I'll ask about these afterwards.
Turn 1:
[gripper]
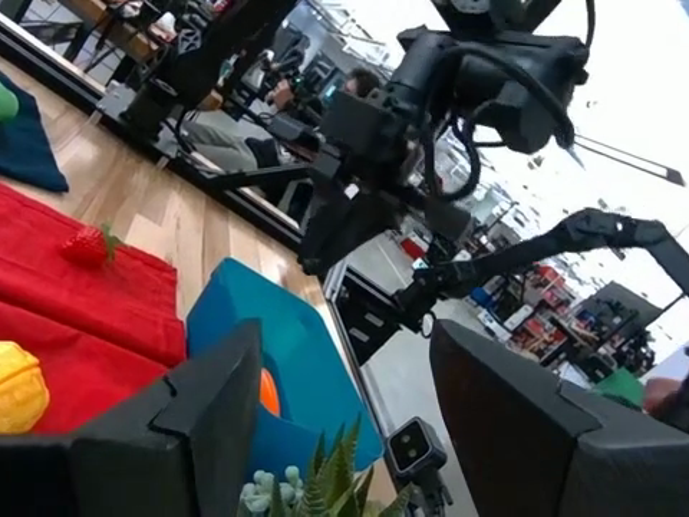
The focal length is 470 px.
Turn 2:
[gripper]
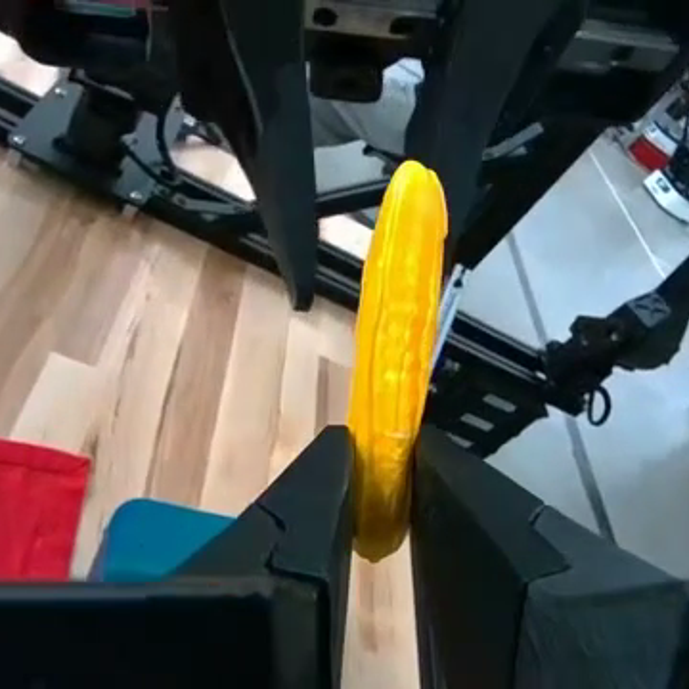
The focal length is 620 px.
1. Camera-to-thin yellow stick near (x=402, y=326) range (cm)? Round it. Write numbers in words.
ten centimetres
